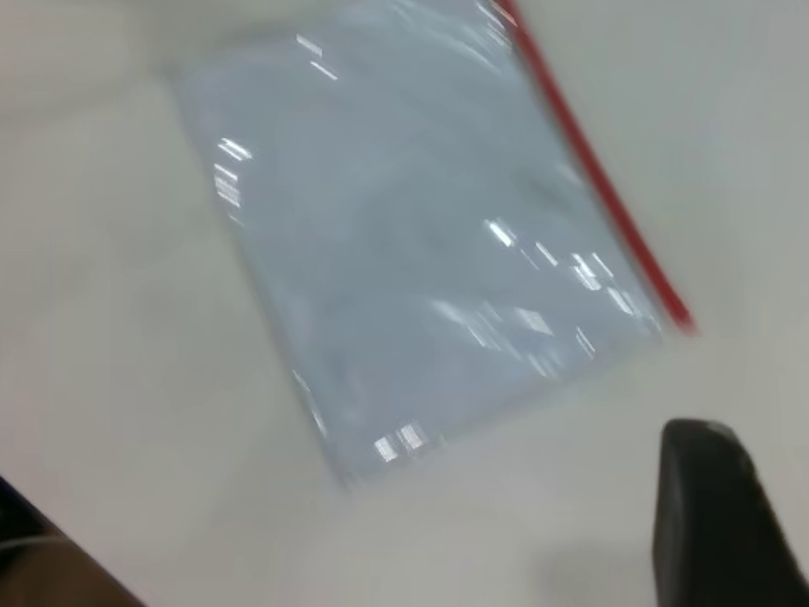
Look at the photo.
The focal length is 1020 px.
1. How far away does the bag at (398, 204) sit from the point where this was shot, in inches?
26.0
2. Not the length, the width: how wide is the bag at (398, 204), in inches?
9.1
